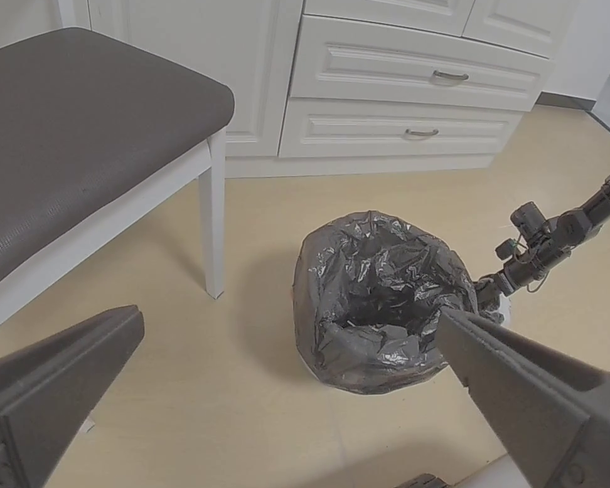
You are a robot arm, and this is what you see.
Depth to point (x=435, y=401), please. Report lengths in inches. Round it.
23 in
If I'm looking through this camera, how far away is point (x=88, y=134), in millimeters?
229 mm
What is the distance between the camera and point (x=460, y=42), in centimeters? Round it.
62 cm
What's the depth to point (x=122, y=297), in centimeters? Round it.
59 cm
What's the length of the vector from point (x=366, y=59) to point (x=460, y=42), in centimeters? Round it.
25 cm
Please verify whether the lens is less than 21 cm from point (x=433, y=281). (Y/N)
N
